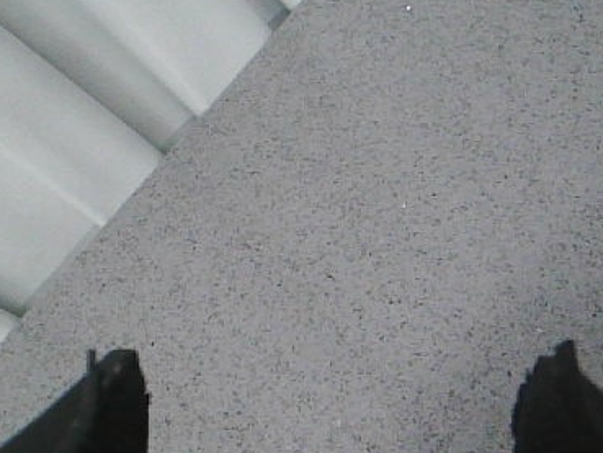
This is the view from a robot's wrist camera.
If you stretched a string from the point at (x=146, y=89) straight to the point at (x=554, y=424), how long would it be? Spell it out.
fifty-three centimetres

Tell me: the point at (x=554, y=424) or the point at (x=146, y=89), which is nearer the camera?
the point at (x=554, y=424)

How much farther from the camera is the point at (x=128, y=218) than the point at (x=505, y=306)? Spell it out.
fifteen centimetres

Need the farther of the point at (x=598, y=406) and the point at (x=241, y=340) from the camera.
the point at (x=241, y=340)

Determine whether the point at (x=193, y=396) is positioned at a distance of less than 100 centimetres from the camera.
yes

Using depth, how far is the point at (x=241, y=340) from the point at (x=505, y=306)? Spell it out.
seventeen centimetres

